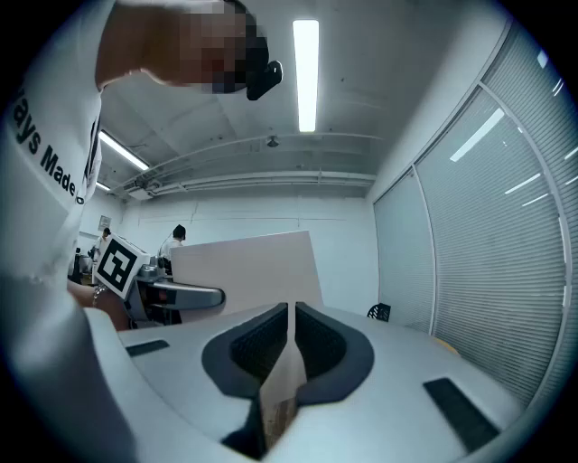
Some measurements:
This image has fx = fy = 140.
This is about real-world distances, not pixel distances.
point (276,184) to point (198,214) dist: 2.10m
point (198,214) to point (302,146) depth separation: 0.49m
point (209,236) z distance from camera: 2.76m
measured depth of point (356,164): 2.64m
